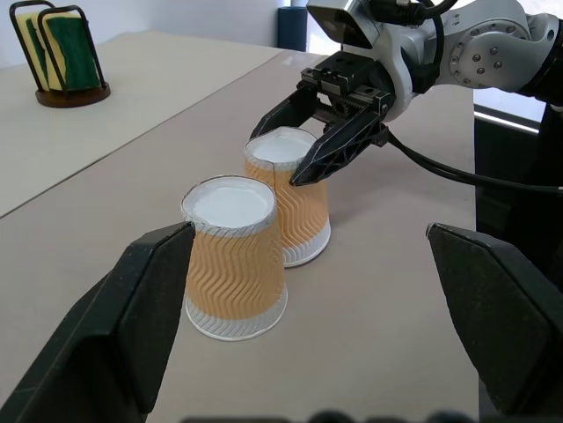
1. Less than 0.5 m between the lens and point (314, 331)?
Yes
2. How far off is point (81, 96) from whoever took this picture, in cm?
51.5
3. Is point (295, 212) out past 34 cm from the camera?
No
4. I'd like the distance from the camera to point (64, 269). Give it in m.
0.264
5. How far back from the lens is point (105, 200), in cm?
33.4
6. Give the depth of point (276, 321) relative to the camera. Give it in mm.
234
